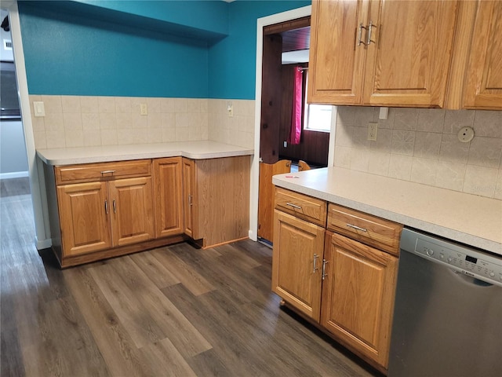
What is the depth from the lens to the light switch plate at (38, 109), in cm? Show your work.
Opposite edges: (39, 101), (39, 117)
Real size across the view ≈ 13.0 cm
Apparent size = 117 - 101 = 16 px
Focal length ≈ 360 px
Depth = focal length * real size / apparent size = 360 * 13.0 / 16 = 292.5 cm
